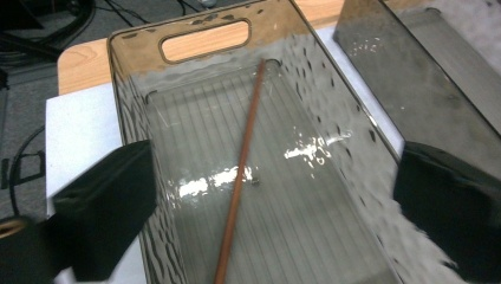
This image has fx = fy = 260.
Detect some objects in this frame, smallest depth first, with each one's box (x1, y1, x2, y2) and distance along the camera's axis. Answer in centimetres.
brown wooden stick: [214, 59, 266, 284]; 19.6 cm
clear gray plastic bin: [109, 0, 399, 284]; 23.4 cm

